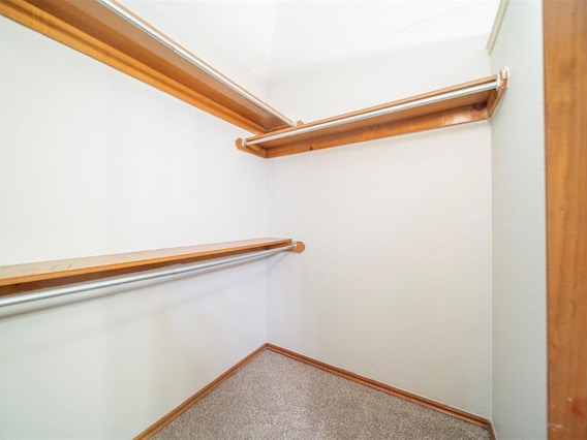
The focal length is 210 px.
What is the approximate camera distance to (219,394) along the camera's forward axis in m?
1.30

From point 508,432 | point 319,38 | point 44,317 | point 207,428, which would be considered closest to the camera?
point 44,317

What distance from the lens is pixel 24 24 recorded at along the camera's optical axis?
0.67 meters

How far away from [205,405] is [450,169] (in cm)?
193

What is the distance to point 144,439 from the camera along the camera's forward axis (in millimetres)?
989

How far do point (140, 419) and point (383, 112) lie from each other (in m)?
1.97

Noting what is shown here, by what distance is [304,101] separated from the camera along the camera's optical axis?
5.40 ft

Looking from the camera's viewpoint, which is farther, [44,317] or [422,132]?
[422,132]

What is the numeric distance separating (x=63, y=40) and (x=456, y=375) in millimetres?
2388

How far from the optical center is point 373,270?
139 centimetres

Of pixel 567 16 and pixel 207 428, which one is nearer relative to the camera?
pixel 567 16

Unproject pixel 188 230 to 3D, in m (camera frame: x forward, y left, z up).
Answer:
(1.22, 0.64, -0.07)

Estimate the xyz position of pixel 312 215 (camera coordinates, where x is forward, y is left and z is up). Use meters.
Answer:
(1.60, -0.13, 0.03)

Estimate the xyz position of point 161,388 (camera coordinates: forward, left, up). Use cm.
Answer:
(108, 71, -90)

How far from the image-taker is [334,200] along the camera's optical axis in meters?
1.52

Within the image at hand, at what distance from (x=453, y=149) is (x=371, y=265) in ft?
2.59

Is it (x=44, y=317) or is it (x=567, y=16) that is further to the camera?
(x=44, y=317)

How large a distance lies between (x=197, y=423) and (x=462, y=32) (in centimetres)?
251

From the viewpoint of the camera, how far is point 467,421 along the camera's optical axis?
119 cm

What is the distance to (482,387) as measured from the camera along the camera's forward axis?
118 centimetres

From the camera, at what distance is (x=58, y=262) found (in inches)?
28.2

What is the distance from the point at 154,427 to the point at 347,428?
1.00m

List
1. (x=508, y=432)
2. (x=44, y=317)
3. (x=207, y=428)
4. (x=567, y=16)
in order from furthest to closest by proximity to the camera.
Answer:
(x=207, y=428)
(x=508, y=432)
(x=44, y=317)
(x=567, y=16)
